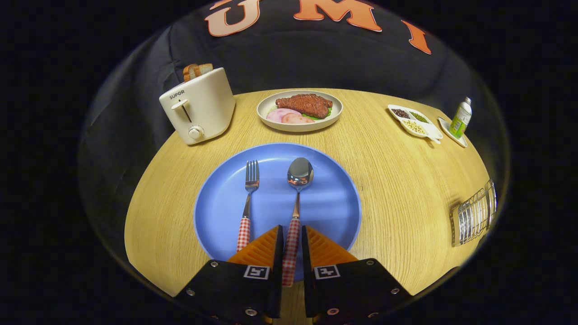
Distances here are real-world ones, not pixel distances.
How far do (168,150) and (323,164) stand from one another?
389 millimetres

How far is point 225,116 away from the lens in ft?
0.946

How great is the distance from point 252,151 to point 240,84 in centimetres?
57.0

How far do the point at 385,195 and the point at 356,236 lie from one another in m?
0.098

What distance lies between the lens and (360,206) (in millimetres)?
140

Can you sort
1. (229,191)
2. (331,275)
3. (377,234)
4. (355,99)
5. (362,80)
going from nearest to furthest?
(331,275)
(377,234)
(229,191)
(355,99)
(362,80)

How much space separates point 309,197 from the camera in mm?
183

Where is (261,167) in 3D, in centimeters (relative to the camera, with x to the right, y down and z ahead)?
(-4.7, -0.2, 22.0)

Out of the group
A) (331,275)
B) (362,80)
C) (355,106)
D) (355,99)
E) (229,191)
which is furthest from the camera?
(362,80)

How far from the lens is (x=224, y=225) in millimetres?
158

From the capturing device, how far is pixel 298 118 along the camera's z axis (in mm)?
293

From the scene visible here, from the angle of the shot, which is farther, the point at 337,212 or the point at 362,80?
the point at 362,80

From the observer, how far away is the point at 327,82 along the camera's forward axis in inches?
19.74

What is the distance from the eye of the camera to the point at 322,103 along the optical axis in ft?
1.000

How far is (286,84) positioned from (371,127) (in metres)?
0.451

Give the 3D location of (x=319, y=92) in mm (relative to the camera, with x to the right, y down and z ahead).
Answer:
(70, -235, 348)

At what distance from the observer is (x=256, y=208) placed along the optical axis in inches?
7.02

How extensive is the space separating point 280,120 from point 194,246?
305 millimetres

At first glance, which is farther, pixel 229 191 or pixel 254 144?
pixel 254 144

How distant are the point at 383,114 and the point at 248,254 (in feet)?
1.412

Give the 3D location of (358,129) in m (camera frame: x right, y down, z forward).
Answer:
(0.138, -0.094, 0.279)

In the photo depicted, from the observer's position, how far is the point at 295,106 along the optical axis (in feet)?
1.030

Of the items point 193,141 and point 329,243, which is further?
point 193,141
